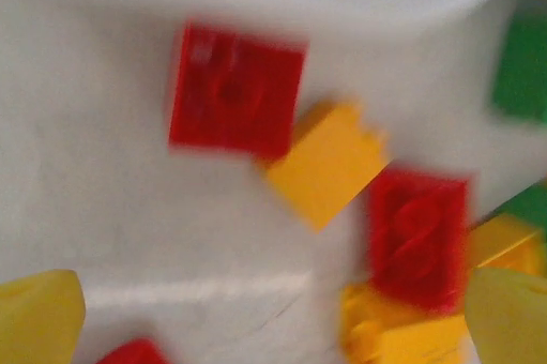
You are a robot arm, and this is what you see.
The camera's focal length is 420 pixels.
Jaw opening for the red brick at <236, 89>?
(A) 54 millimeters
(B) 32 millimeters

(B)

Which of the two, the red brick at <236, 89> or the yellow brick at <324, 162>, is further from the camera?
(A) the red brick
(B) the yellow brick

(B)

